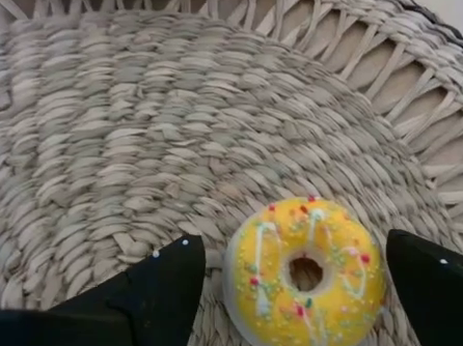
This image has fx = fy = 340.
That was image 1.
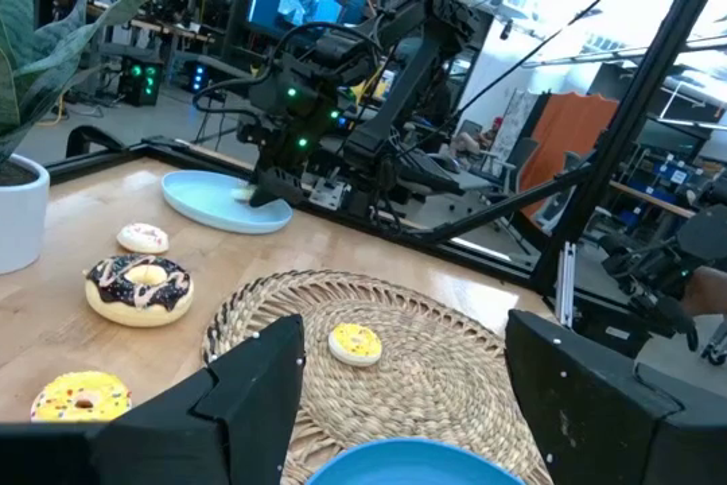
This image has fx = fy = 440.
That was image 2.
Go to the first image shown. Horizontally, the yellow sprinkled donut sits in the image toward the right.
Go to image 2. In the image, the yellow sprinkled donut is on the left.
